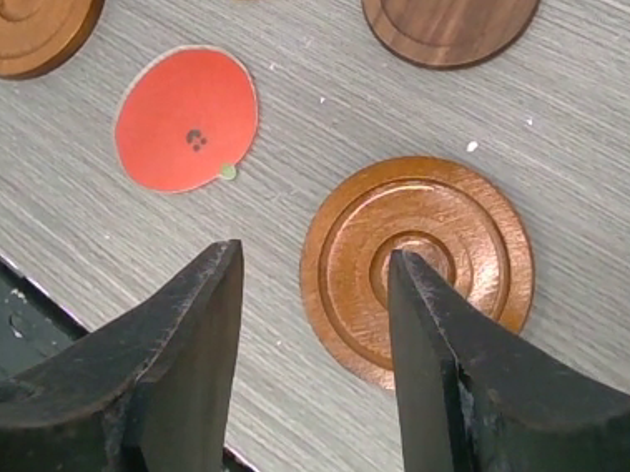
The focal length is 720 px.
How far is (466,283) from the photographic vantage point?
1.085 ft

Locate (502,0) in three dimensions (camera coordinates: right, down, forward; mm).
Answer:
(91, -114, 339)

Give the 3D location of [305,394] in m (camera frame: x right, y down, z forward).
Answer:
(-0.005, 0.077, 0.357)

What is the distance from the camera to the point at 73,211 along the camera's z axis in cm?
40.8

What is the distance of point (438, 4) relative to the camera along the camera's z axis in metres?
0.349

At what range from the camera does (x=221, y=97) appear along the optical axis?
0.385 m

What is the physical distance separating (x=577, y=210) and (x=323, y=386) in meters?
0.146

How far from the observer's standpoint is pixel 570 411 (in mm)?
70

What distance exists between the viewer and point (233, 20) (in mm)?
389

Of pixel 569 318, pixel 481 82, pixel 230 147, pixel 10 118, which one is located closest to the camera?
pixel 569 318

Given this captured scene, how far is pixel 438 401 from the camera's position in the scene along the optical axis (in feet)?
0.270

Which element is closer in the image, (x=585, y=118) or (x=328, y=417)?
(x=585, y=118)

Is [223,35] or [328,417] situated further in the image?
[223,35]

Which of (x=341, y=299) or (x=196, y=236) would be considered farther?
(x=196, y=236)

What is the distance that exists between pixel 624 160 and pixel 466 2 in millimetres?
106

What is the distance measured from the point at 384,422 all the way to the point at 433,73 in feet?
0.558

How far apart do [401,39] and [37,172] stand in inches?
8.81

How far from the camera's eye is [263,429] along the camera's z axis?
14.26 inches

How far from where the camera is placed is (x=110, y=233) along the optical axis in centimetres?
39.9

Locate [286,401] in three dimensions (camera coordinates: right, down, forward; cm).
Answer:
(-1.4, 8.1, 36.0)

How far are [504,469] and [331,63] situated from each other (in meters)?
0.333

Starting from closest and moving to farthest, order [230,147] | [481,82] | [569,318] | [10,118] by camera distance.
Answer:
[569,318], [481,82], [230,147], [10,118]

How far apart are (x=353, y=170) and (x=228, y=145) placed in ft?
0.230
